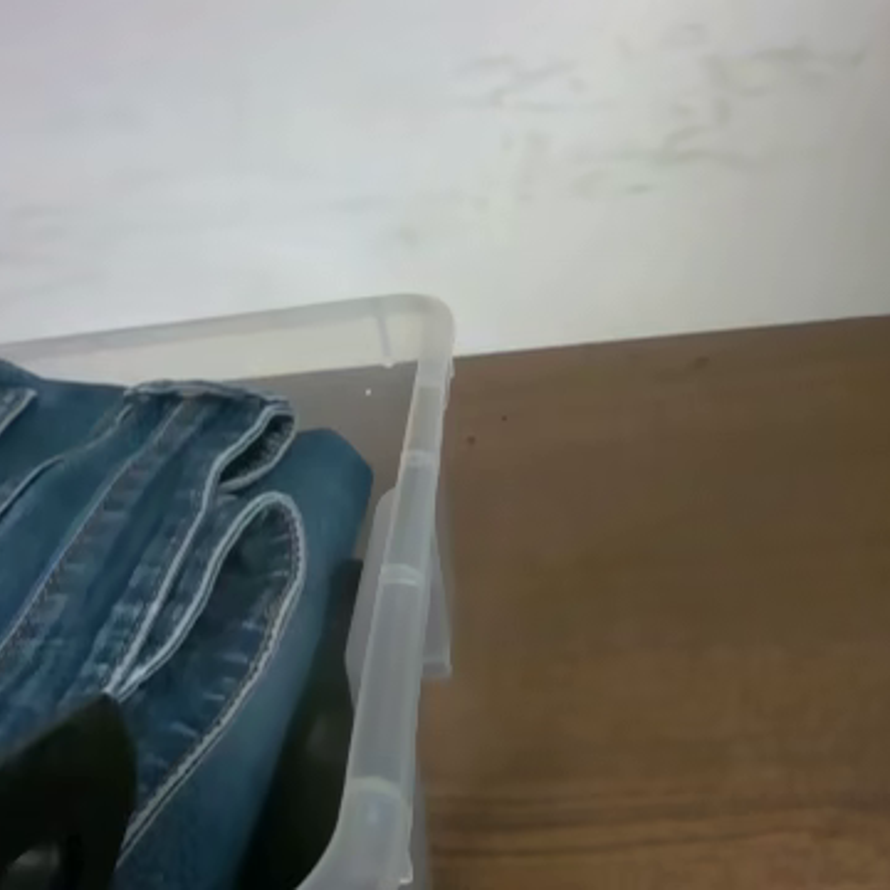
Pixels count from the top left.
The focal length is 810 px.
the blue garment at (21, 542) left-right relation to gripper: left
forward distance from the gripper tips along the gripper's axis to the blue garment at (21, 542): 13.6 cm
